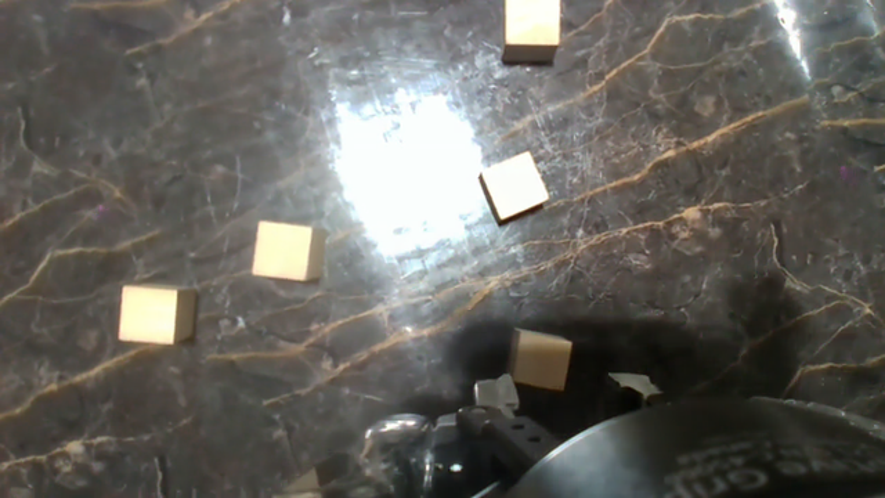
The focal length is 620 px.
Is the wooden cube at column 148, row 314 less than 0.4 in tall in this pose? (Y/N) N
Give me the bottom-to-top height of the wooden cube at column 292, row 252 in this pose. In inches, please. 0.8
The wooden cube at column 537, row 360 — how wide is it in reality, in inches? 0.9
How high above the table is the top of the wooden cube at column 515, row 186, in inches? 0.7
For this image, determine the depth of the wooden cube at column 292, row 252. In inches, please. 8.8
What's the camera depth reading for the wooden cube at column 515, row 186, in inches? 9.0
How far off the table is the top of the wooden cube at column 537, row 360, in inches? 0.7
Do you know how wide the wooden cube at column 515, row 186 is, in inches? 0.8
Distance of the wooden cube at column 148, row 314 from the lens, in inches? 8.8
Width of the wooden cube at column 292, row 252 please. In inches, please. 1.0
